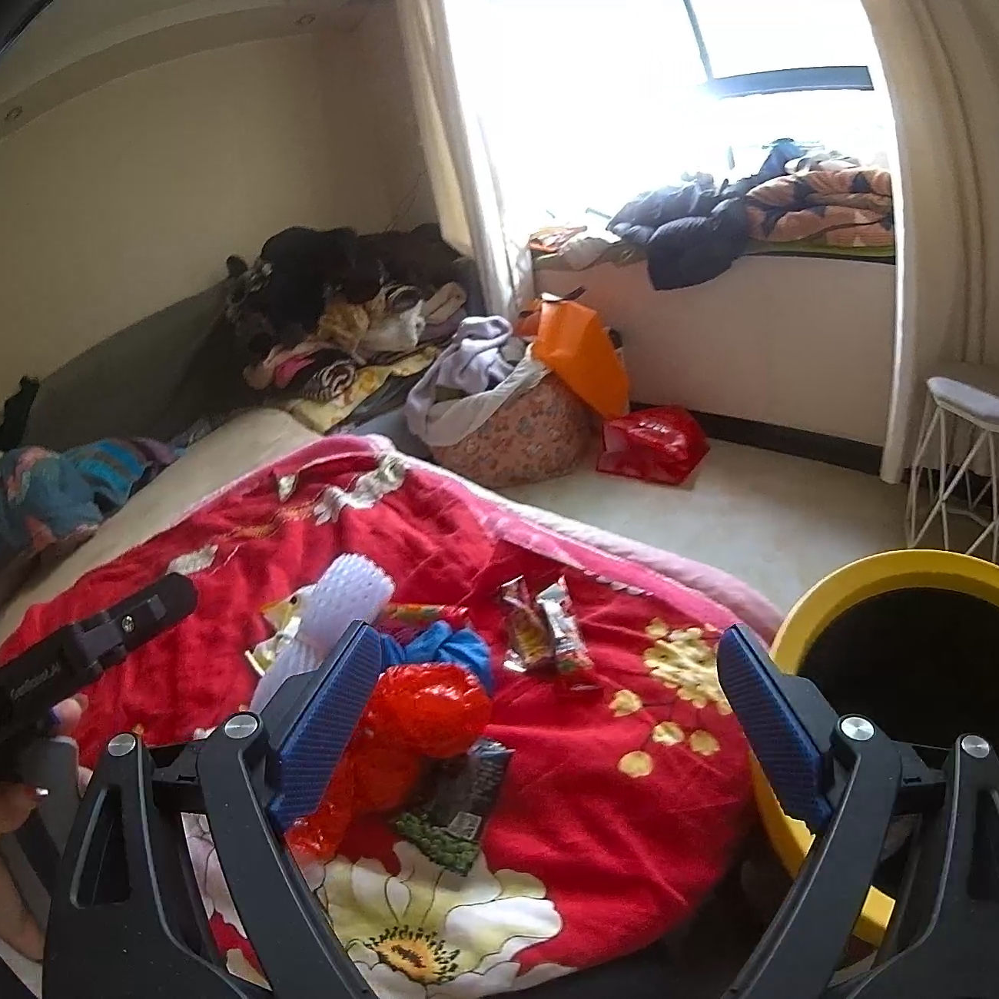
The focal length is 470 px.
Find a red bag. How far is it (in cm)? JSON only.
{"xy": [653, 446], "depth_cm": 140.9}
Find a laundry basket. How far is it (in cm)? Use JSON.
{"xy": [515, 439], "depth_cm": 146.0}
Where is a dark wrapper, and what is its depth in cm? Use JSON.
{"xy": [461, 808], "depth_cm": 19.1}
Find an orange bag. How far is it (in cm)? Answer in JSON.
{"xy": [584, 354], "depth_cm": 143.5}
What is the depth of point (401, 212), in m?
2.095
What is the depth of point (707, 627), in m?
0.291
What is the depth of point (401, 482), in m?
0.548
